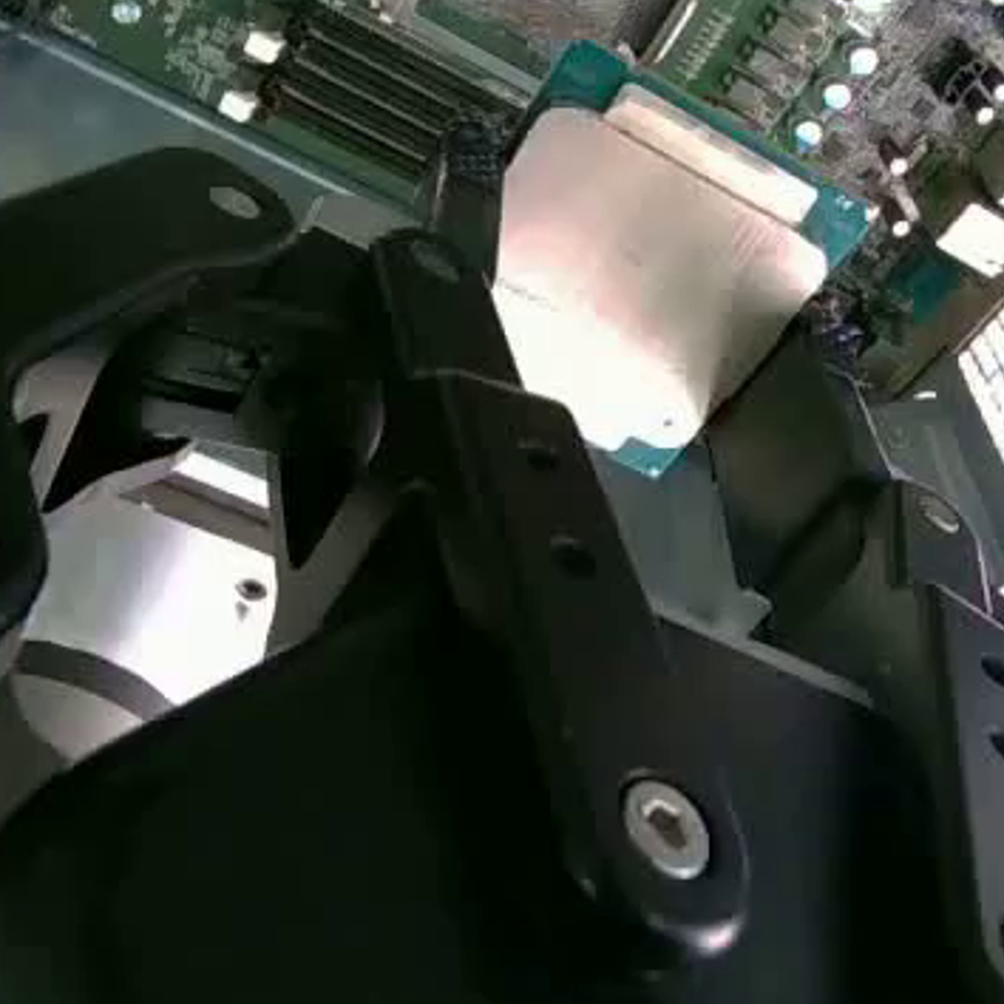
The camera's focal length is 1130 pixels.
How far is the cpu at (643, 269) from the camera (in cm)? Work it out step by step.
Physical size ≈ 4.3 cm
Opposite edges: (502, 181), (771, 350)
Size in the image = √((771 − 502)² + (350 − 181)²) = 318 px
Depth = focal length × physical size / size in the image = 1130 × 4.3 / 318 = 15.3 cm
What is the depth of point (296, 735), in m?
0.06
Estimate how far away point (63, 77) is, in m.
0.32
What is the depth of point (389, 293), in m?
0.10
